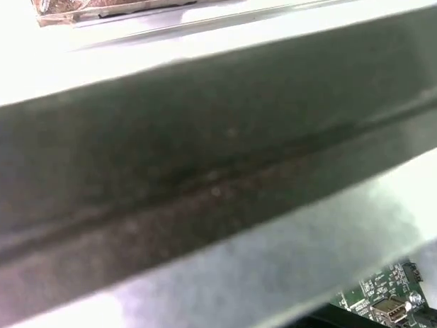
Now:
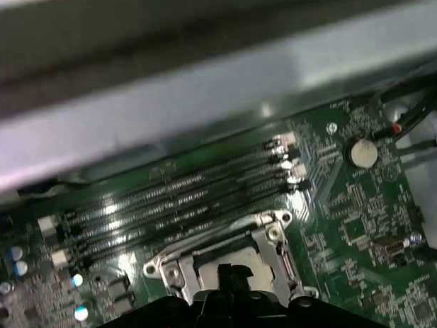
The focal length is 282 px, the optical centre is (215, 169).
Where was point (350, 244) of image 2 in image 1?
[349, 309]
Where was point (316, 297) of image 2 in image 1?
out of view
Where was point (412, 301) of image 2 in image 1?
out of view
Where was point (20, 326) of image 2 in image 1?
out of view
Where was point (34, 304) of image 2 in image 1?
out of view
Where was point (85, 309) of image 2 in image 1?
out of view
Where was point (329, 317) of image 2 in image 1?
on the gripper
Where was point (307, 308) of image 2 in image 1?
on the gripper
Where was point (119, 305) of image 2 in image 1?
out of view
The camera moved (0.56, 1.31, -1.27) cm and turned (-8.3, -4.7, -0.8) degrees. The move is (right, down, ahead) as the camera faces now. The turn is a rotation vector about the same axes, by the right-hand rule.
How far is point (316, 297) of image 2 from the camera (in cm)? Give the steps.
Match in image 1: out of view, so can't triangulate
Estimated depth: about 18.9 cm
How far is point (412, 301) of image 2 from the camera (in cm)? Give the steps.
Match in image 1: out of view, so can't triangulate
Estimated depth: about 20.1 cm
